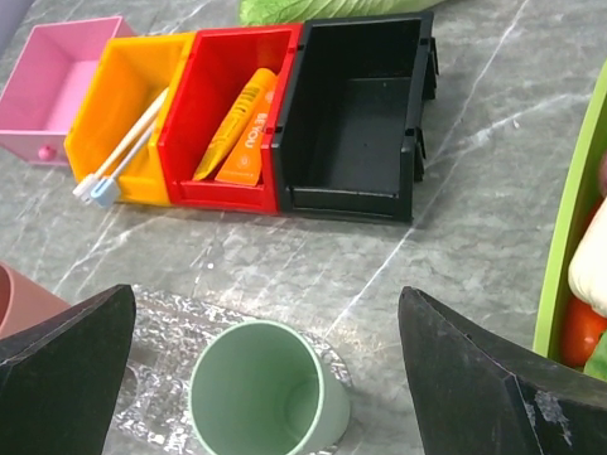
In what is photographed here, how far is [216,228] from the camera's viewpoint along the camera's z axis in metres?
0.508

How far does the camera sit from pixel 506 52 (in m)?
0.486

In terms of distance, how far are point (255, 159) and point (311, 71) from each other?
0.322ft

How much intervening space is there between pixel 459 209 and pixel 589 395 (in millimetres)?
381

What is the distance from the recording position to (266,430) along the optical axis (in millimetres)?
369

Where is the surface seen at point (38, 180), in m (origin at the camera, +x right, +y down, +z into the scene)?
(-0.343, -0.060, 0.624)

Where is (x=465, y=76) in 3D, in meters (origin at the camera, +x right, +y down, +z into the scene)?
(0.156, -0.147, 0.489)

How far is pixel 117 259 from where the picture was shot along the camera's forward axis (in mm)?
533

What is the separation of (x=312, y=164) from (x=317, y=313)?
149 millimetres

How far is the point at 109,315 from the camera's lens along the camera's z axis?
0.411 ft

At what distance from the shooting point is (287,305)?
1.478 feet

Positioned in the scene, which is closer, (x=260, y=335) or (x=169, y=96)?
(x=260, y=335)

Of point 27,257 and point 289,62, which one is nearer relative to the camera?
point 289,62

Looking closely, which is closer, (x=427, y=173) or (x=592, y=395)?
(x=592, y=395)

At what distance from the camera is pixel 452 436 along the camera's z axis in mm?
102

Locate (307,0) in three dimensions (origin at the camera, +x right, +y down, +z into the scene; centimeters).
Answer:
(0.3, -22.5, 49.6)

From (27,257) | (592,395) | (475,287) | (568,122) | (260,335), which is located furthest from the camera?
(27,257)

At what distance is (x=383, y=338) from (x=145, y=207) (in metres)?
0.301

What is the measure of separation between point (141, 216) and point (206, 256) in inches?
4.07

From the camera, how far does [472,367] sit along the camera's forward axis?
91 millimetres

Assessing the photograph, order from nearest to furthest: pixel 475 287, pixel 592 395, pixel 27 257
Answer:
1. pixel 592 395
2. pixel 475 287
3. pixel 27 257

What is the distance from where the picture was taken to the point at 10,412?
80 mm

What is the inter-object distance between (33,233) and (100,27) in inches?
10.60
